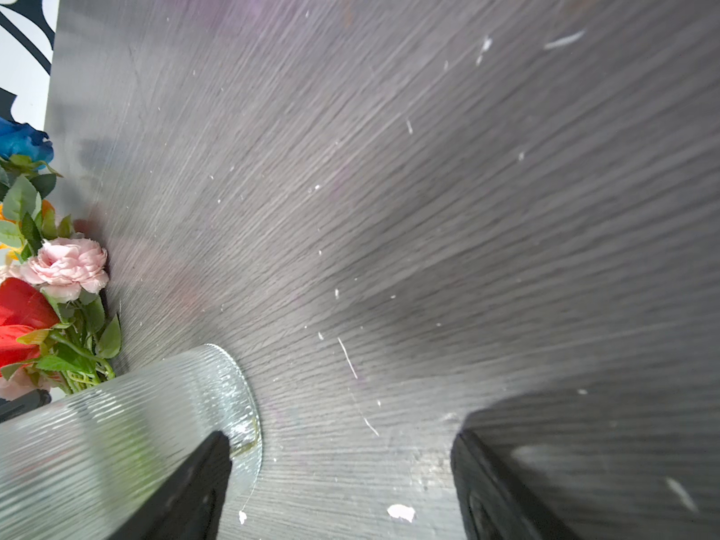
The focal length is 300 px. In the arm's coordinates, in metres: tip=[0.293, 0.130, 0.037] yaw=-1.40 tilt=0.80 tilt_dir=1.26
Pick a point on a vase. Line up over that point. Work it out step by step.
Vase: at (94, 434)
Where the gripper would land: (389, 410)
Offset right in the picture ~ -0.103 m
Offset up in the picture ~ -0.019 m
Picture right, in the arm's axes = (cos(yaw), sin(yaw)) = (cos(-1.40), sin(-1.40)) = (0.170, -0.985)
Picture up, in the arm's axes = (-sin(yaw), cos(yaw)) = (0.985, 0.170)
Move = offset right * picture right + offset up * picture up = -0.103 * (0.170, -0.985) + (-0.019) * (0.985, 0.170) = (-0.036, 0.098) m
Target = tip + move = (0.293, 0.130) + (-0.036, 0.098) = (0.257, 0.228) m
Length of the move = sqrt((-0.036)**2 + 0.098**2) = 0.104 m
Lined up before moving (within 0.02 m)? 0.104 >= 0.02, so no
